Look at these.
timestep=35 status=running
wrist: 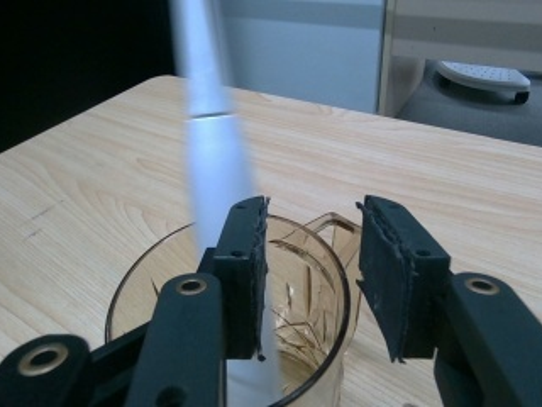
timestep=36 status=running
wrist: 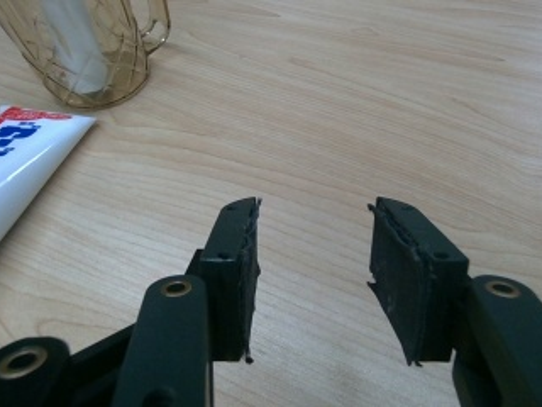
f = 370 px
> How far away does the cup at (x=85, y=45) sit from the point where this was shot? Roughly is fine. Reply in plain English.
About 22 cm.
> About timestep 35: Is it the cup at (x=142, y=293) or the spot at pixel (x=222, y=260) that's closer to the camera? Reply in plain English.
I'd say the spot at pixel (x=222, y=260).
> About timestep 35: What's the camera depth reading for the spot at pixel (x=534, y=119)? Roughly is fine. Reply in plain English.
About 148 cm from the camera.
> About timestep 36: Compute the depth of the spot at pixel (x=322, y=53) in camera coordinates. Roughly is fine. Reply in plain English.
About 27 cm.
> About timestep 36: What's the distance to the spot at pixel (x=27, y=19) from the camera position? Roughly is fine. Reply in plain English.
The camera is 20 cm from the spot at pixel (x=27, y=19).
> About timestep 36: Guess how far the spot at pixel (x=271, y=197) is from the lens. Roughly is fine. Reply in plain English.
20 cm or so.
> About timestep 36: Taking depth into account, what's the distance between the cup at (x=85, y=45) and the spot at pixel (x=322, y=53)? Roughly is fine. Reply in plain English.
I get 16 cm.
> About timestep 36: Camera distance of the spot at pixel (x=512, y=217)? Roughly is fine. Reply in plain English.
Roughly 18 cm from the viewpoint.
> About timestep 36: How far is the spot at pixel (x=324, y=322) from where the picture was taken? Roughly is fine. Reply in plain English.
16 cm, roughly.
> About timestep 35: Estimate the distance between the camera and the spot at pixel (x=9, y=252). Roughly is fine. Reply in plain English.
About 29 cm.
